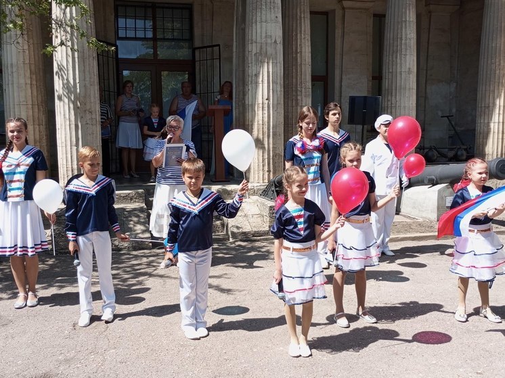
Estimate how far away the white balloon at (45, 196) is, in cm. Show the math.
Opposite edges: (48, 178), (48, 213)
Actual span ≈ 32.5 cm
Span in the image = 213 - 178 = 35 px
Focal length ≈ 490 px
Depth = focal length · actual span / span in the image = 490 · 32.5 / 35 = 455.0 cm
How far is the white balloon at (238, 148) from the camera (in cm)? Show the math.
Opposite edges: (241, 129), (242, 171)
Actual span ≈ 35.5 cm
Span in the image = √((242 - 241)² + (171 - 129)²) = 42 px
Depth = focal length · actual span / span in the image = 490 · 35.5 / 42 = 414.2 cm
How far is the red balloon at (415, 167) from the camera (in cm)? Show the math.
Opposite edges: (414, 153), (414, 177)
Actual span ≈ 23.9 cm
Span in the image = 177 - 153 = 24 px
Depth = focal length · actual span / span in the image = 490 · 23.9 / 24 = 488.0 cm
